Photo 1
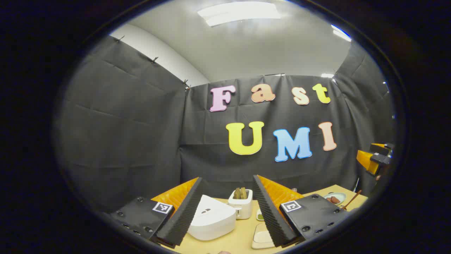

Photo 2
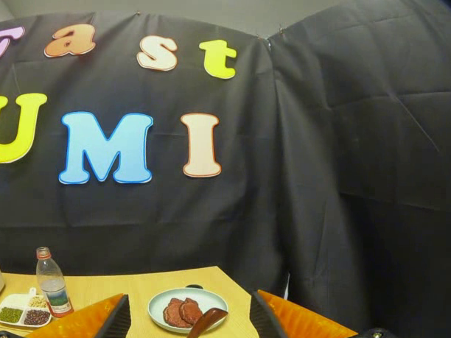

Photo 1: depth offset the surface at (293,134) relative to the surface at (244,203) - 38.6 centimeters
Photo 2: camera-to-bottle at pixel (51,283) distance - 32.2 centimeters
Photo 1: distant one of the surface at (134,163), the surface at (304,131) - the surface at (304,131)
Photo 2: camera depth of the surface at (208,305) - 50.1 centimeters
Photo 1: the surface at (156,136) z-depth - 90.1 centimeters
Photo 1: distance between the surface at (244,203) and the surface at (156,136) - 94.3 centimeters
